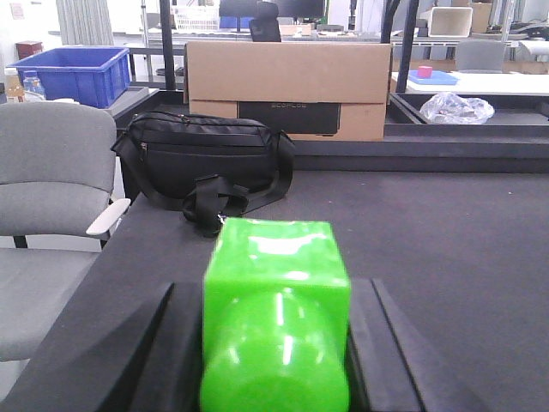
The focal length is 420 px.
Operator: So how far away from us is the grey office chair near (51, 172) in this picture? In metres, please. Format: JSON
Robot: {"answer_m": 1.244}
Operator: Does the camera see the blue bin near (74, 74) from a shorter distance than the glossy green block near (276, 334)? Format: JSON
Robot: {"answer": false}
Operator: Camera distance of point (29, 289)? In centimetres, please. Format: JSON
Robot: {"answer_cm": 115.4}
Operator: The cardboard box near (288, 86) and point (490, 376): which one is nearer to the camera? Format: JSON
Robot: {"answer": "point (490, 376)"}
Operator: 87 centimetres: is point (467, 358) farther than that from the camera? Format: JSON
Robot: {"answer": false}
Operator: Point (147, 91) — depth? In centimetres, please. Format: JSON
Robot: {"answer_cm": 175.8}
